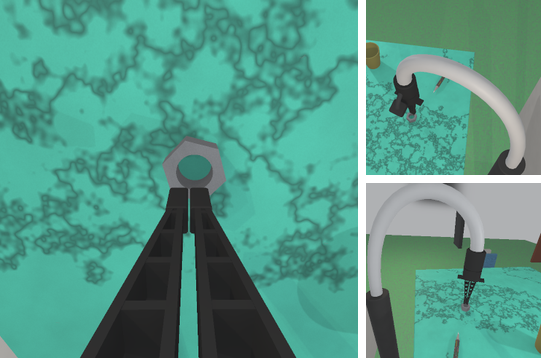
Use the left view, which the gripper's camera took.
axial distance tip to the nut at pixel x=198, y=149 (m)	0.02
